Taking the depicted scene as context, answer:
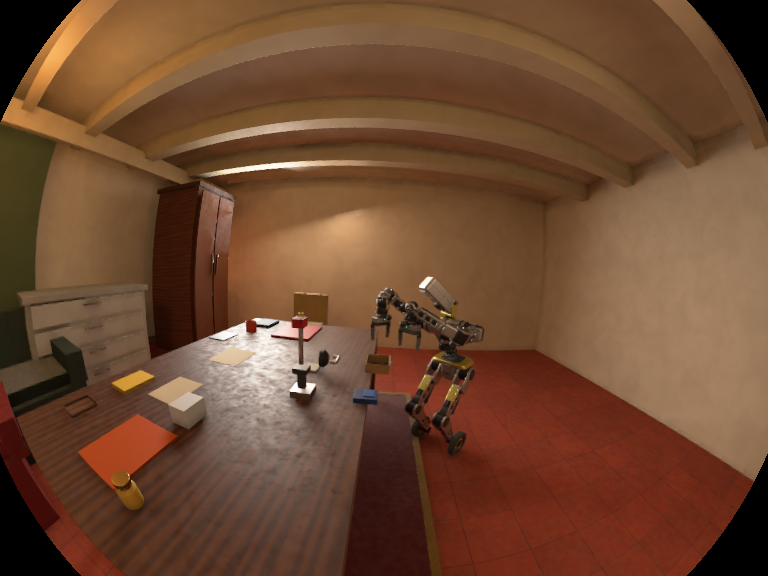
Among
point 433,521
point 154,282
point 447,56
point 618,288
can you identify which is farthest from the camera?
point 154,282

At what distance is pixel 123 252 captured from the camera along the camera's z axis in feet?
7.537

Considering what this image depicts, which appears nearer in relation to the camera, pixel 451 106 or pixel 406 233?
pixel 451 106

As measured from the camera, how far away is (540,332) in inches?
170.21

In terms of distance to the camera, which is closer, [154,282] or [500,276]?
[154,282]

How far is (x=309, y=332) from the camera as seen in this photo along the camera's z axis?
2.088 m

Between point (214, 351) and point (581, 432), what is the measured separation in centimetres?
319.7

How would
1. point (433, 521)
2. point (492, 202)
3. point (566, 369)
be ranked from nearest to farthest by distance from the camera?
1. point (433, 521)
2. point (566, 369)
3. point (492, 202)

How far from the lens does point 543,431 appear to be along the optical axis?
5.814 ft

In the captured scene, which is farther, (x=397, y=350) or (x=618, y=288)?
(x=397, y=350)

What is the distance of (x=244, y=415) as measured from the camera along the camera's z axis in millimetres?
807

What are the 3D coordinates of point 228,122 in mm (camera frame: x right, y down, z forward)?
(-1681, -1789, 1944)

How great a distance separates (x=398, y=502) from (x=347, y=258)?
3.778 meters

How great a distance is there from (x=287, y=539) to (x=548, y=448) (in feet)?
7.073

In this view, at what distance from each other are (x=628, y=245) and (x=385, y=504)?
384.0cm

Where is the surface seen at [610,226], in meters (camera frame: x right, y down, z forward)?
(3.232, -0.877, 2.491)

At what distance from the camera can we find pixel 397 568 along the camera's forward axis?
64.8 cm

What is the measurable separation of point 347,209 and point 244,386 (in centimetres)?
376.7

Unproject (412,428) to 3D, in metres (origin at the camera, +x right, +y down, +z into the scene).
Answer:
(0.232, 1.143, 1.824)

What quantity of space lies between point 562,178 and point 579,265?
1.429 meters

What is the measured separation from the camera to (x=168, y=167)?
2478 mm

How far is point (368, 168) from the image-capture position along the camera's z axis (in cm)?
382.7

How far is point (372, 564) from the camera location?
67.0 centimetres
